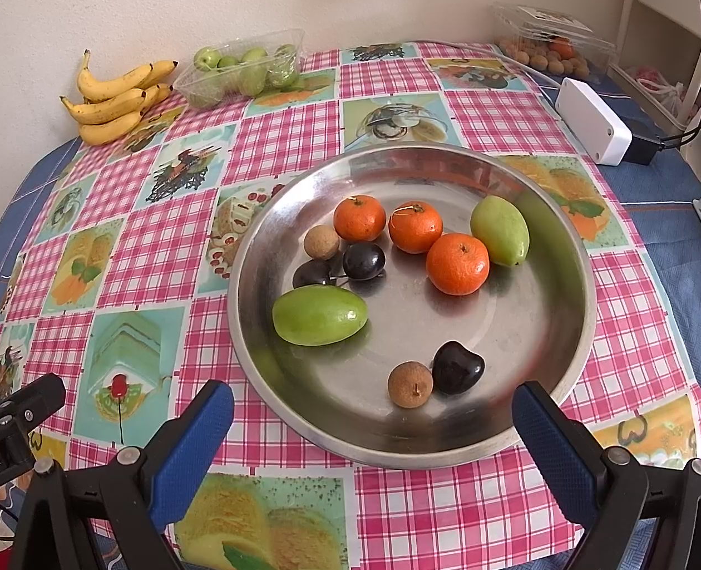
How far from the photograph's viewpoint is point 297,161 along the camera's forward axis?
1.029 ft

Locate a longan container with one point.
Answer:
(549, 44)

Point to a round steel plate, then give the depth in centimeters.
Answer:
(566, 261), 19.2 centimeters

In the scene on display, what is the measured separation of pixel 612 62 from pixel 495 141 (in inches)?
17.18

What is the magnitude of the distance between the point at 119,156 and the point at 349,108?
0.35 metres

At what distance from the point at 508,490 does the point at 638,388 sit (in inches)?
4.54

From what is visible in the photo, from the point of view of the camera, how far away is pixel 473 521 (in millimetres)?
142

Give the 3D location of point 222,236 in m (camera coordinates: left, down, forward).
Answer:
(0.112, -0.042, 0.280)

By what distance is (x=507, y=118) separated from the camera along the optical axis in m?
0.31

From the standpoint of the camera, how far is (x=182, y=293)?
255 millimetres

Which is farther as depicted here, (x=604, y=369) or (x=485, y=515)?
(x=604, y=369)

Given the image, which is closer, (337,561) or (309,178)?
(337,561)

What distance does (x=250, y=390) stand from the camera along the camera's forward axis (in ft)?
0.67

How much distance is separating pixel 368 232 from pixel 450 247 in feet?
0.20

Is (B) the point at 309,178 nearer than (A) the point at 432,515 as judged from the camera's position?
No

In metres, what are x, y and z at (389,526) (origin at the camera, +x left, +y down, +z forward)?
(-0.019, 0.129, 0.148)

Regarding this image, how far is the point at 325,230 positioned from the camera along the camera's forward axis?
9.22 inches

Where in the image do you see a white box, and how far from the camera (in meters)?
(592, 127), 0.259 meters

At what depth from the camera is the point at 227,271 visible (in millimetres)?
257

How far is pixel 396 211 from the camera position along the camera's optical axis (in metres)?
0.22
